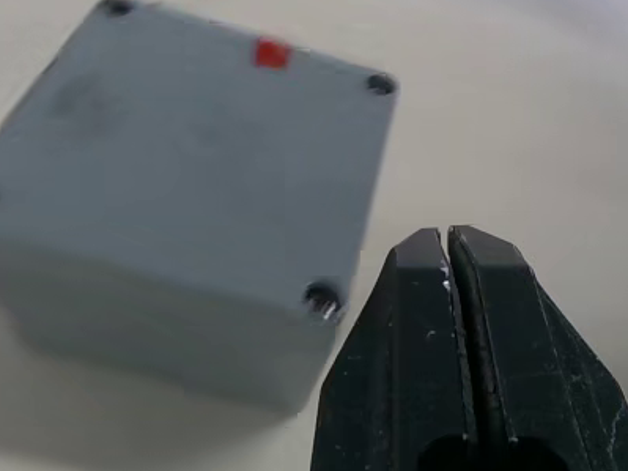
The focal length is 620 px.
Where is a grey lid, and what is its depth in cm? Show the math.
Location: (199, 122)
Opposite edges: (18, 107), (371, 196)
Apparent span = sqrt((371 - 18)**2 + (196 - 107)**2) = 364 px
Actual span ~ 7.0 cm
Depth = focal length * actual span / apparent span = 620 * 7.0 / 364 = 11.9 cm
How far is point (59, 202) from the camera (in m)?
0.108
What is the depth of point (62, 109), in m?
0.120
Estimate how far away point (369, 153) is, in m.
0.133
